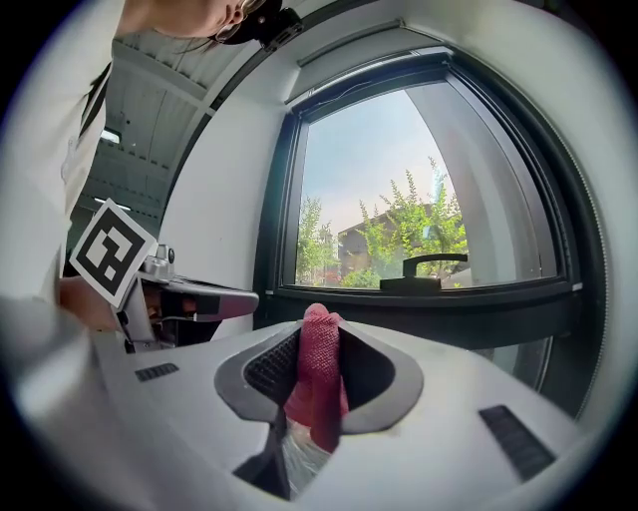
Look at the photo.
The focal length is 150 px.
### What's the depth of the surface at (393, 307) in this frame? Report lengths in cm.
23.7

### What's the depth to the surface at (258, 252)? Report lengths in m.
0.399

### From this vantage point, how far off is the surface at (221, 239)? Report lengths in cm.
31.4

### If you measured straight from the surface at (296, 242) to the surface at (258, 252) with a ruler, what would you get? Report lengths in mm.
129

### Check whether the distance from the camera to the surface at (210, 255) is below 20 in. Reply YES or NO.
YES

